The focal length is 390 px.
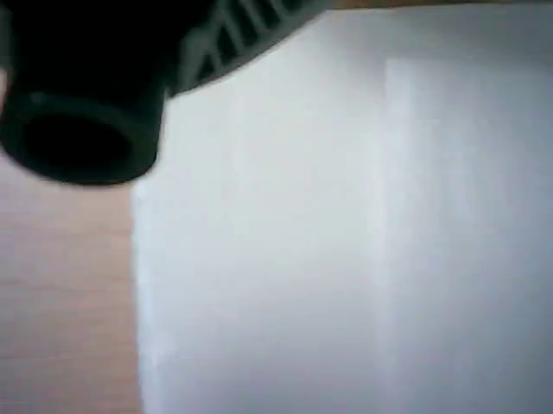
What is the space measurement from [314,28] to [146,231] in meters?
0.146

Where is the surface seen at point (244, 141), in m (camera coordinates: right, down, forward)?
(-0.023, -0.037, 0.218)

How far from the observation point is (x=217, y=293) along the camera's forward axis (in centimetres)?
23.5

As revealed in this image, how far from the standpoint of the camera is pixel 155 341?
0.236 meters

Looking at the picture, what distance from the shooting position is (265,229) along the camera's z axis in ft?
0.753

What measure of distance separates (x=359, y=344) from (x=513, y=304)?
0.335ft

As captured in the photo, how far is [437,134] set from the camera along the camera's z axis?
0.225m

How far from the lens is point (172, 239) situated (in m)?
0.226

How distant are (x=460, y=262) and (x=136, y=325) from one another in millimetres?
201

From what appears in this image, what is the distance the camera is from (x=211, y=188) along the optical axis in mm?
222

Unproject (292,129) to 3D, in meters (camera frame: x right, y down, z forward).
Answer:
(0.004, -0.044, 0.219)

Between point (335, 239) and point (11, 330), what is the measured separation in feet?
0.651

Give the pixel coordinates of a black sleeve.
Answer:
(82, 133)

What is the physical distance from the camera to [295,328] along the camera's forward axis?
0.795ft

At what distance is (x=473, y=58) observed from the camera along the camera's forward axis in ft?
0.714
